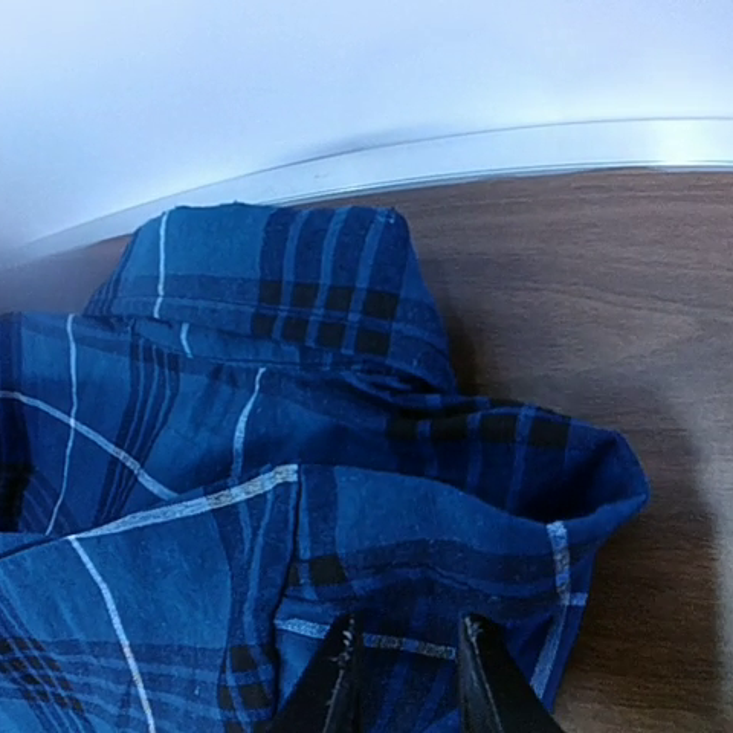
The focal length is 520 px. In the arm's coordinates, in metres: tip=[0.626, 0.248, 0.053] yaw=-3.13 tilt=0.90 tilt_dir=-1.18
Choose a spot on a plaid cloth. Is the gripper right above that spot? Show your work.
Plaid cloth: at (213, 464)
Going straight down, the gripper lands at: (418, 638)
Offset right in the image: about -0.058 m
Offset up in the image: about 0.042 m
Image right, in the arm's axes = (cos(yaw), sin(yaw)) = (cos(-3.13), sin(-3.13)) = (-1.000, -0.012)
Image up, in the arm's axes = (-sin(yaw), cos(yaw)) = (0.012, -1.000)
Move = offset right * image right + offset up * image up = -0.058 * (-1.000, -0.012) + 0.042 * (0.012, -1.000) = (0.059, -0.041) m
New position = tip + move = (0.626, 0.248) + (0.059, -0.041) = (0.685, 0.207) m
Distance to move = sqrt(0.059^2 + (-0.041)^2) = 0.072 m
Lined up (within 0.02 m)? 0.072 >= 0.02, so no
